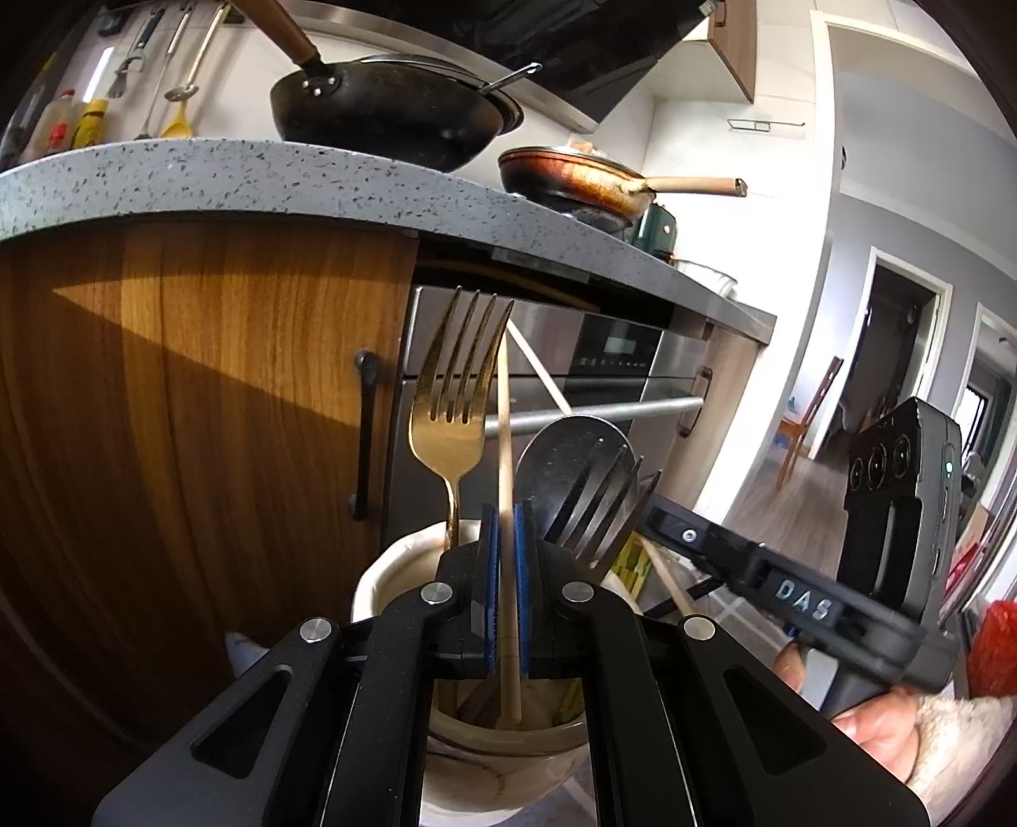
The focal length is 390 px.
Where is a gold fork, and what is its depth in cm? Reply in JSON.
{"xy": [446, 429], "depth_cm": 12.7}
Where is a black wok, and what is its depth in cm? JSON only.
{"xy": [421, 110], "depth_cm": 34.0}
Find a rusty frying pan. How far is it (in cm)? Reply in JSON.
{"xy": [595, 191], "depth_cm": 57.7}
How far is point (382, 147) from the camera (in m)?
0.376
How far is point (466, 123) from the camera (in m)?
0.390
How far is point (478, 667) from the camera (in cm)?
6.3
